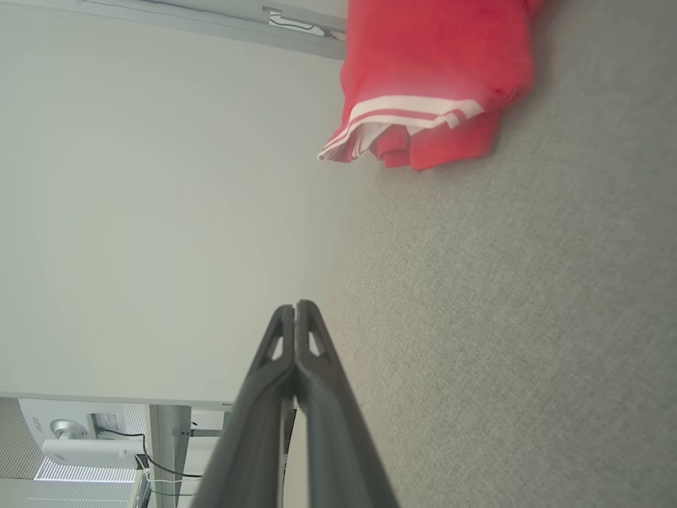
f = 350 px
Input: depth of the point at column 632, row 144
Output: 135 mm
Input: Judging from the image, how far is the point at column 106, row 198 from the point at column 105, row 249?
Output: 109 mm
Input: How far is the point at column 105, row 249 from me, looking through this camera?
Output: 637 mm
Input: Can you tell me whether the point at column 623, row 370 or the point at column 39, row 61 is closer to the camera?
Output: The point at column 623, row 370
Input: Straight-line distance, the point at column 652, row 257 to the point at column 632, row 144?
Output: 41 mm
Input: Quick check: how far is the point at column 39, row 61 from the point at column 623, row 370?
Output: 747 mm
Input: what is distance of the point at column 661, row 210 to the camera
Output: 125 mm
